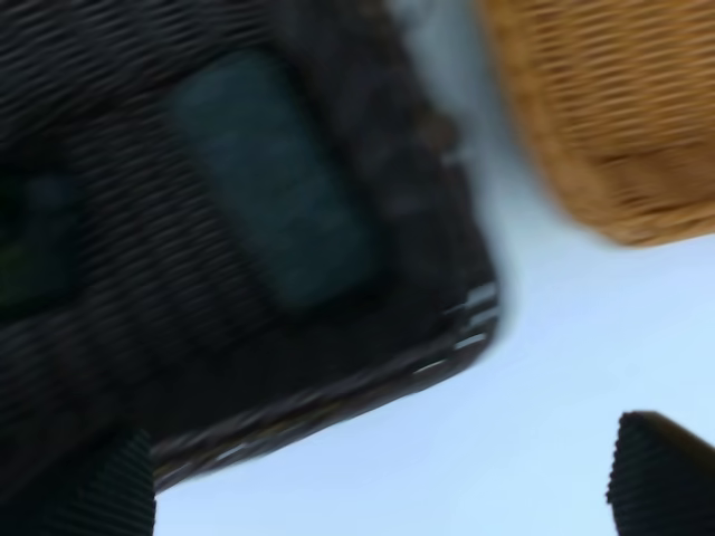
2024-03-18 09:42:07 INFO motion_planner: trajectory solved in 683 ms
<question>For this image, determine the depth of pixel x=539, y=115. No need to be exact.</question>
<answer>Approx. 257 millimetres.</answer>
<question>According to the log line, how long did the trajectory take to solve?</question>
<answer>The trajectory was solved in 683 ms.</answer>
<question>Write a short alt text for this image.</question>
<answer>A blurry close-up from a gripper's camera shows a dark woven basket with items inside and part of a tan basket on a pale surface.</answer>
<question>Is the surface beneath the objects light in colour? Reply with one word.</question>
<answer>Yes</answer>
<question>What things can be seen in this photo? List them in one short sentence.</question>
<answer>There is a dark woven basket holding a dark teal rectangular block and a dark greenish item, a tan woven basket, a pale surface, and dark gripper fingers at the bottom edge.</answer>
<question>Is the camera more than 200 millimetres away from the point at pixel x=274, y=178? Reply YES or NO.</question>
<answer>YES.</answer>
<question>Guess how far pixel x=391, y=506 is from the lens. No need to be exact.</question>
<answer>Approx. 343 millimetres.</answer>
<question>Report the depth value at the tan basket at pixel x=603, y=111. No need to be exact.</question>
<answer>Approx. 306 millimetres.</answer>
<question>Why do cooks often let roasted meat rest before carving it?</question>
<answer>Resting helps the meat hold on to its juices when it is cut.</answer>
